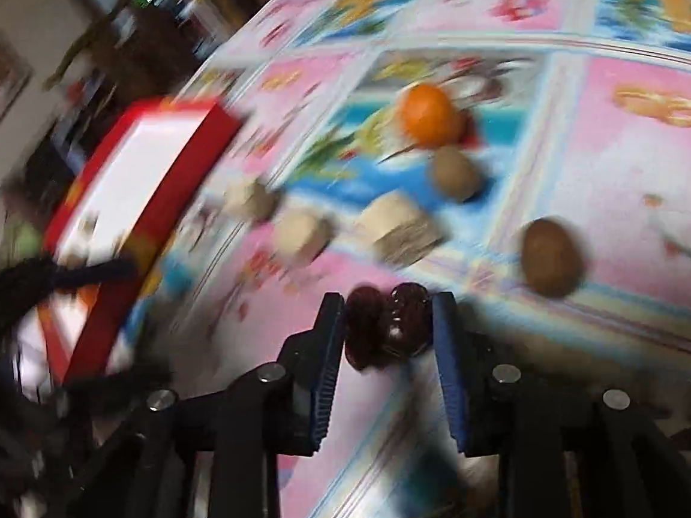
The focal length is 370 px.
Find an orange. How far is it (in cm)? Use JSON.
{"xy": [427, 115], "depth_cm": 15.5}
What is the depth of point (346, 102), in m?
0.235
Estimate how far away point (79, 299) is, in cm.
25.2
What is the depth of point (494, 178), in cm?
15.4
